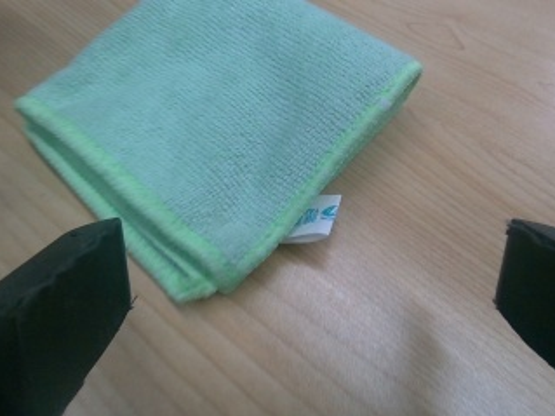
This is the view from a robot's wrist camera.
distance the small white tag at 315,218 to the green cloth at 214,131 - 0.050 metres
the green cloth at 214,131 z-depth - 0.141 metres
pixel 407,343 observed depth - 0.124 metres
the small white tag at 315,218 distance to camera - 0.131 metres
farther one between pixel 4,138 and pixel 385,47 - pixel 4,138
